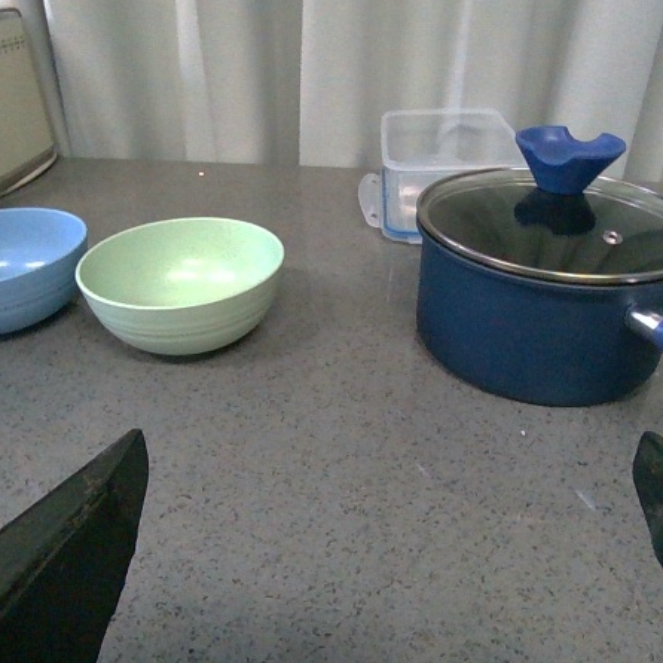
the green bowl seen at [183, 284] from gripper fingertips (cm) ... 36.4
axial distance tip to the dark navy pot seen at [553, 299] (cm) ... 19.1
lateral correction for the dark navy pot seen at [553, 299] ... right
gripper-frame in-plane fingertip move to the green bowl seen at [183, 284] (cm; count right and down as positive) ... -11.9, 13.3
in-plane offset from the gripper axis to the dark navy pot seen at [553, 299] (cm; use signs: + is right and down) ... 10.6, 7.6
